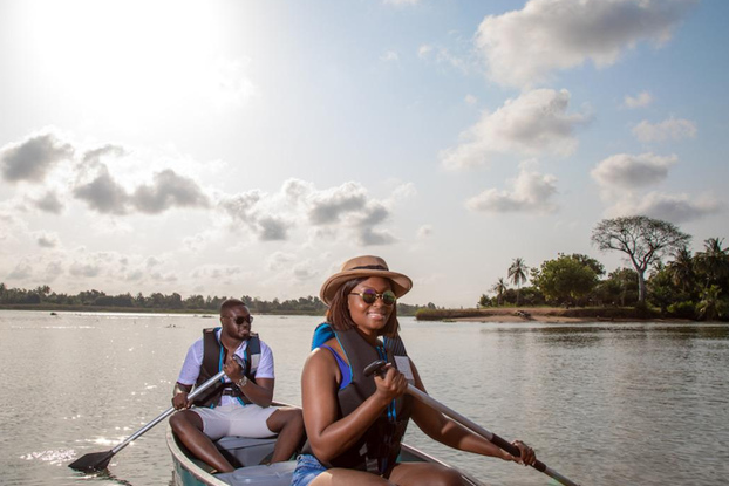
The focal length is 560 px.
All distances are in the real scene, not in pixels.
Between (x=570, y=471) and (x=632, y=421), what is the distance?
4044mm

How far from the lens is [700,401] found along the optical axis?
13.3m

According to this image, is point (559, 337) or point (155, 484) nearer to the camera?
point (155, 484)

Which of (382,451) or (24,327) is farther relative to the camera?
(24,327)

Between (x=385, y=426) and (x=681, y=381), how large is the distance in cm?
1664

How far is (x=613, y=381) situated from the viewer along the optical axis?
16700mm

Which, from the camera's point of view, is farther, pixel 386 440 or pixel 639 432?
pixel 639 432

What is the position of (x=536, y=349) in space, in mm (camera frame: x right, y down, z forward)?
(8823, 5521, 29643)

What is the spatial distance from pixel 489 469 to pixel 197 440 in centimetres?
408

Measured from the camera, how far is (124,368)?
770 inches

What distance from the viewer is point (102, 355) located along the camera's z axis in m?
23.9

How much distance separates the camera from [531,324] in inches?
2669

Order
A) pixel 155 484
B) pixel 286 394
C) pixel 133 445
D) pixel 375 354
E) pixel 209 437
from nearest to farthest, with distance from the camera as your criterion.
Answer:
pixel 375 354 → pixel 209 437 → pixel 155 484 → pixel 133 445 → pixel 286 394

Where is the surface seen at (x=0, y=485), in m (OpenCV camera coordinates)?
(-4.32, 2.88, 6.45)

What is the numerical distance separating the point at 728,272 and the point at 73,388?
73047mm

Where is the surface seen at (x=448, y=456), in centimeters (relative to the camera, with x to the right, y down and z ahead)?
(120, 308, 819)

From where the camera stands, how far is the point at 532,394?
47.6 feet

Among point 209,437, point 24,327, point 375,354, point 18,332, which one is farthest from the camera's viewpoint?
point 24,327

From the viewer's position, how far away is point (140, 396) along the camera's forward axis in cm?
1375

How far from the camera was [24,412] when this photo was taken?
11.0 m

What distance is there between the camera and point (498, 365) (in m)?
21.5

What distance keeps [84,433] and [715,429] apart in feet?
36.1

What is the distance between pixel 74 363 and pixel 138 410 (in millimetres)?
10344
